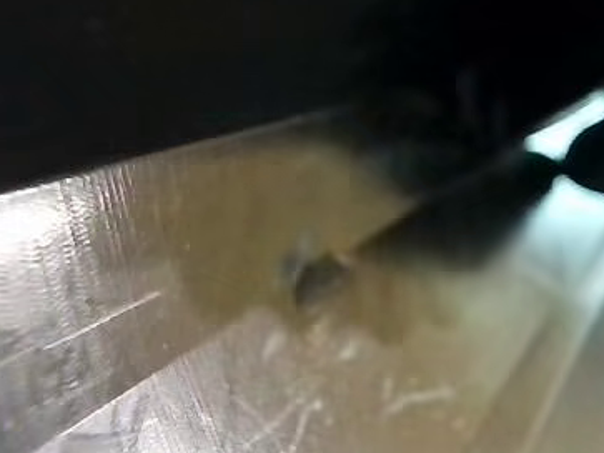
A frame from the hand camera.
Determine whether the spot at column 55, row 5 is positioned farther from the camera than the spot at column 348, row 4.
Answer: no
Tell me the distance from the camera to the spot at column 45, row 179. Answer in m.
Answer: 0.067
Give the depth of the spot at column 85, row 112 relative to the camera. Answer in m.
Answer: 0.064
